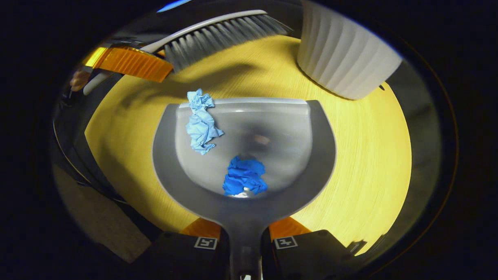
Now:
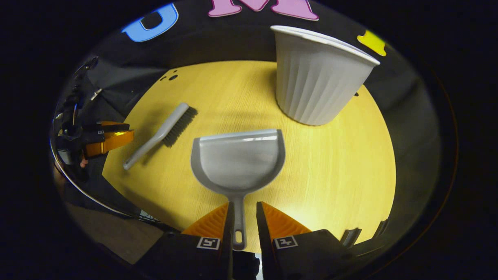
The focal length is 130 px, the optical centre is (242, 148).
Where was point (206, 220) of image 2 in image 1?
on the gripper
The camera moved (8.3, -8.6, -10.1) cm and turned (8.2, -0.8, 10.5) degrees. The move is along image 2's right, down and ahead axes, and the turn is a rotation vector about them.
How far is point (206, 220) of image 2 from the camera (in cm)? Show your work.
Match in image 1: it moves with the camera, so can't triangulate
Estimated depth ≈ 10.3 cm
